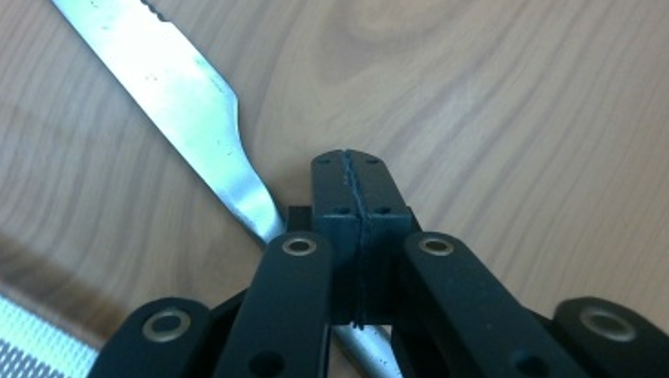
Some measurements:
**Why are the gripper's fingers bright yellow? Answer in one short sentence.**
The gripper's fingers are actually black, not yellow.

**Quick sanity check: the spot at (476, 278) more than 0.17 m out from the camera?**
No

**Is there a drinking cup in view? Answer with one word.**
No

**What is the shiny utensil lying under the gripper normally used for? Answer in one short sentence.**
It is a knife, normally used for cutting food.

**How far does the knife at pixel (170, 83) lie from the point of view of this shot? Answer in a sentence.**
It's roughly 0.104 m from the lens.

